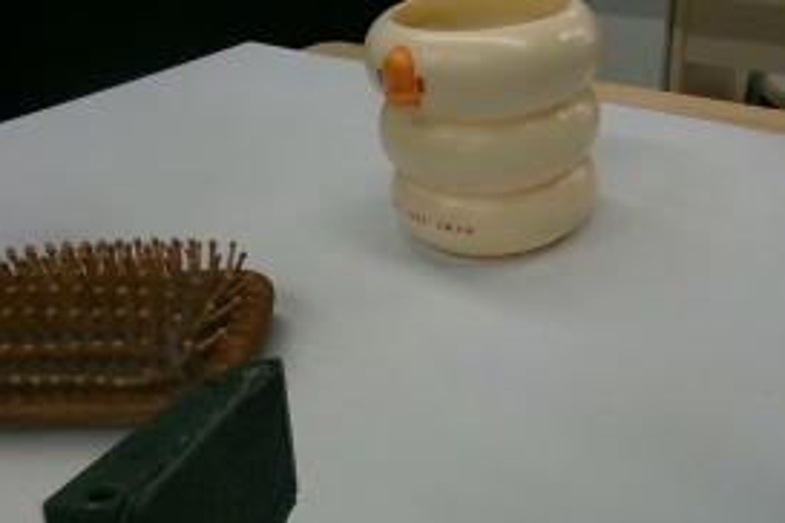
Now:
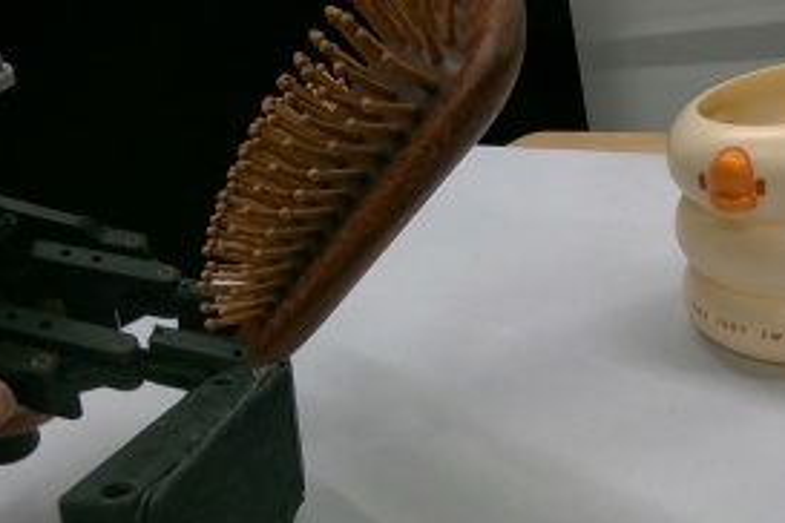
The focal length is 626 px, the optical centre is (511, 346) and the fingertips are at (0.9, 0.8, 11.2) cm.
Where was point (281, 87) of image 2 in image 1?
out of view
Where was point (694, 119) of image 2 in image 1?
[384, 22]
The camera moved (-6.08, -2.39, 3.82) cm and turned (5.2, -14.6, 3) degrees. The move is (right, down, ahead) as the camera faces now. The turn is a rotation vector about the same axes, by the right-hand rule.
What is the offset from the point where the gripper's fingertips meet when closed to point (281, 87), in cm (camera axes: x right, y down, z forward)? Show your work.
Match in image 1: out of view, so can't triangulate
Depth by eye ≈ 16.4 cm
Right of the camera = (x − centre x) × depth / focal length = (281 − 511) × 16.4 / 626 = -6.0 cm
Down from the camera = (y − centre y) × depth / focal length = (87 − 346) × 16.4 / 626 = -6.8 cm
Offset = (right, down, depth) − fingertips = (-6.0, -6.8, 16.4) − (0.9, 0.8, 11.2) = (-6.9, -7.6, 5.2) cm
Between the fingers? no
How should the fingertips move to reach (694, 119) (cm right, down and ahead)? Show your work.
Match in image 1: (384, 22)
Lens distortion: small
Corrected for the turn = (384, 22) rotated by (-5.2, 14.6, -3) degrees = (533, 100)
Disparity in x = 533 − 694 = -161 px
Pixels from centre = 533 − 511 = 22 px
Depth = (focal length × move right − pixels from centre × move ahead) / disparity = (626 × (-6.08) − 22 × 3.82) / (-161) = (-3806.08 − 84.04) / (-161) = -3890.12 / (-161) = 24.2 cm
Right of the camera = (x − centre x) × depth / focal length = (694 − 511) × 24.2 / 626 = 7.1 cm
Down from the camera = (y − centre y) × depth / focal length = (119 − 346) × 24.2 / 626 = -8.8 cm
Offset = (right, down, depth) − fingertips = (7.1, -8.8, 24.2) − (0.9, 0.8, 11.2) = (6.2, -9.6, 13.0) cm
Between the fingers? no
